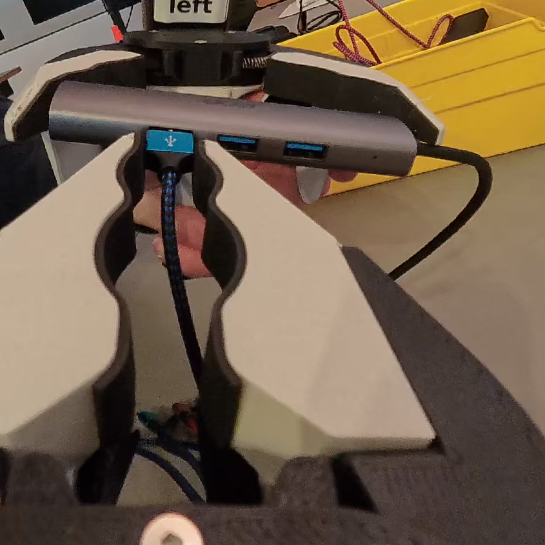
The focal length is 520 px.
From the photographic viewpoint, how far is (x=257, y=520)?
0.057m

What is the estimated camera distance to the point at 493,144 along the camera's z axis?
1.420 ft

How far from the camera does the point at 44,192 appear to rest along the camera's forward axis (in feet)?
1.144

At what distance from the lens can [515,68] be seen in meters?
0.392

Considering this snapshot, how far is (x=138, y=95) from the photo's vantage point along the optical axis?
0.152 metres

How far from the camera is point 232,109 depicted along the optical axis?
156mm

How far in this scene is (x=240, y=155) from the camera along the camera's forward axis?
160mm
